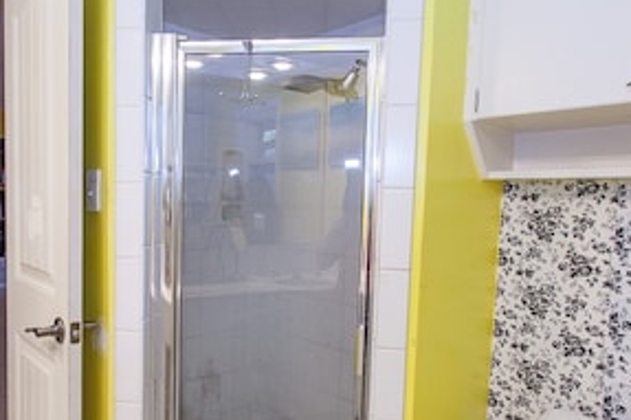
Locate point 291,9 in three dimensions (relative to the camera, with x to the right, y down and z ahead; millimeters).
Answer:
(-120, -817, 2215)

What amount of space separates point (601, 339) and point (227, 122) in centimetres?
135

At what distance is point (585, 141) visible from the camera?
150 centimetres

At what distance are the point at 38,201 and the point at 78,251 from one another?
0.29 metres

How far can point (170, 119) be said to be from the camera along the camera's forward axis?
59.1 inches

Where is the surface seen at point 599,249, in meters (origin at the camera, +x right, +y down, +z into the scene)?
(0.76, 0.12, 1.48)

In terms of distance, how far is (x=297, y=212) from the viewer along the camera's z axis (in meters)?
1.89

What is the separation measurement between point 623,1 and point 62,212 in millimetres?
1431

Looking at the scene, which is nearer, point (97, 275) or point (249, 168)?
point (97, 275)

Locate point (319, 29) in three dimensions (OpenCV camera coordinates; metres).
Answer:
(0.00, -0.81, 2.46)

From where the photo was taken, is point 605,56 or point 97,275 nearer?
point 605,56

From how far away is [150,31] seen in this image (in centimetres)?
146

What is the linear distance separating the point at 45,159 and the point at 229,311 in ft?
2.79

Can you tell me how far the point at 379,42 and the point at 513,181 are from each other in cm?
59

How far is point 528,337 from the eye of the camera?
5.25ft

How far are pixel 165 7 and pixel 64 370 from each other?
141cm

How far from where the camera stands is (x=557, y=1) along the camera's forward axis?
1.33 metres

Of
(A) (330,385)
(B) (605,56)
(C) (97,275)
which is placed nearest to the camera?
(B) (605,56)

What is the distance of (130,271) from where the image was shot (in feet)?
4.57

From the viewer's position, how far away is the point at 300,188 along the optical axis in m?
1.89

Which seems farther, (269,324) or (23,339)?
(269,324)

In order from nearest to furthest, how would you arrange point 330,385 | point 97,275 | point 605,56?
point 605,56 → point 97,275 → point 330,385

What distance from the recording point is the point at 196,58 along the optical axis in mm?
1593
